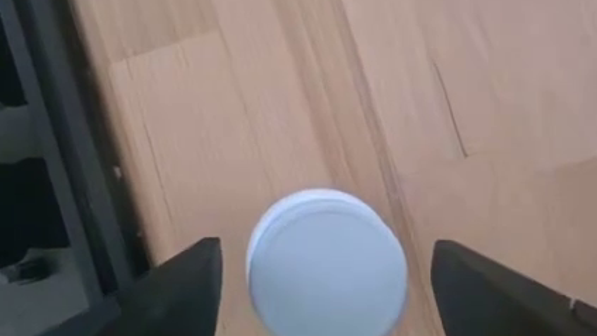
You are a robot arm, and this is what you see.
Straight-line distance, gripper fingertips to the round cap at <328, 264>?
0.011 m.
